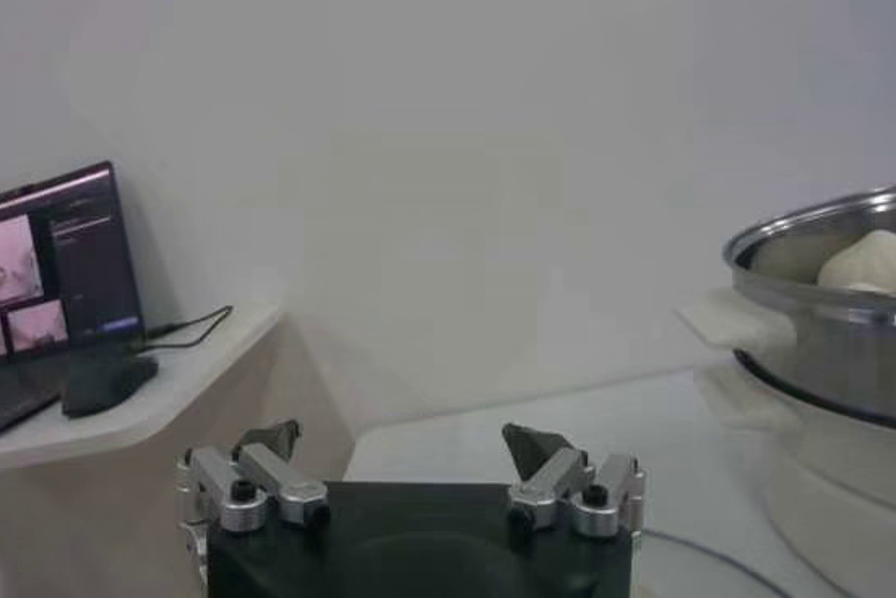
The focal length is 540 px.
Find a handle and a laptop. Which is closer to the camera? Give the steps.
Handle: at (732, 322), depth ≈ 33.7 cm
Laptop: at (26, 262), depth ≈ 76.2 cm
Compare the depths: 33.7 < 76.2
Closer to the camera: handle
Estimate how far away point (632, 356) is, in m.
0.682
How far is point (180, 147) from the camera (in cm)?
73.0
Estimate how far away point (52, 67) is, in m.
0.737
